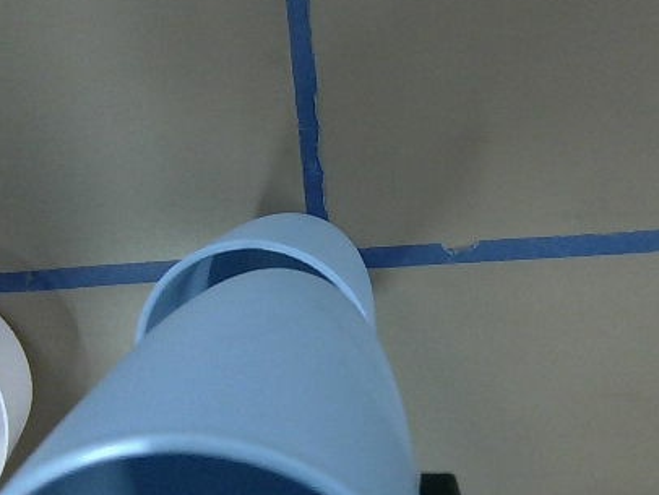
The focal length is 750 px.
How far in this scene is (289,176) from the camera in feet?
1.10

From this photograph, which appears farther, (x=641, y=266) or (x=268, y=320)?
(x=641, y=266)

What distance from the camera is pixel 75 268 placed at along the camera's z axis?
0.36 metres

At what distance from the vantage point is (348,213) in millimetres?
336

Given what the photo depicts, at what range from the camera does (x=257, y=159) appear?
33.5 cm

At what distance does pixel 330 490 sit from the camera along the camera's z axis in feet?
0.38

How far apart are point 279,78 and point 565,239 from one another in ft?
0.47

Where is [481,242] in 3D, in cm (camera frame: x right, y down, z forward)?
(6.7, -0.2, 33.1)

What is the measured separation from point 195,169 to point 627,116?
0.613 ft

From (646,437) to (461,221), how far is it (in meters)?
0.13

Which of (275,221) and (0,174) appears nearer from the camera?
(275,221)

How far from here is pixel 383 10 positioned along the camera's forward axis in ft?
1.03

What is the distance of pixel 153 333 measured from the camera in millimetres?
161

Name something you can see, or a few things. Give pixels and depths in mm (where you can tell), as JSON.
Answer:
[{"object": "standing cup", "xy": [257, 262]}, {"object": "held cup", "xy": [237, 477], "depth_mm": 189}]

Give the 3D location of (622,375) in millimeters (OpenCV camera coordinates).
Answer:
(133, 58, 338)

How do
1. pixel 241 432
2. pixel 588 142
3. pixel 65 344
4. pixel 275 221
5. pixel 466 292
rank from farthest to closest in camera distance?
pixel 65 344, pixel 466 292, pixel 588 142, pixel 275 221, pixel 241 432

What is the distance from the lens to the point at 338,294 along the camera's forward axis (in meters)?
0.20

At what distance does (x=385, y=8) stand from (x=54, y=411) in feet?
0.81
